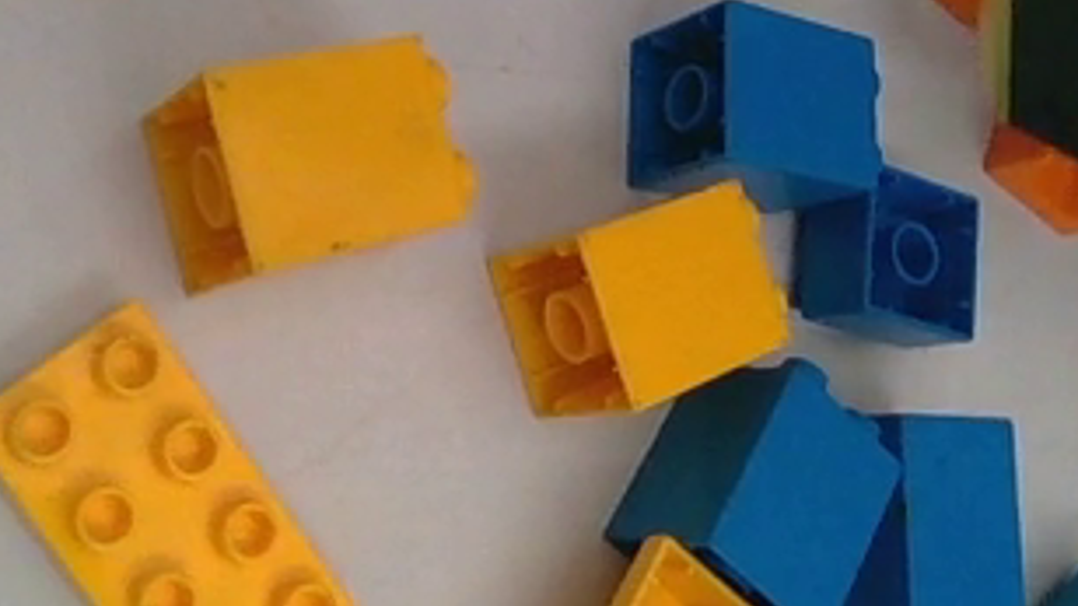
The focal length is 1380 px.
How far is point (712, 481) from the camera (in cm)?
24.4
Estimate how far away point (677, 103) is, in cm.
27.2
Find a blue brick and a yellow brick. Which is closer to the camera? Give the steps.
Blue brick: at (768, 478), depth ≈ 24.2 cm
Yellow brick: at (110, 443), depth ≈ 20.7 cm
Comparison: 20.7 < 24.2
Answer: yellow brick
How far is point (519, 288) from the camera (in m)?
0.255
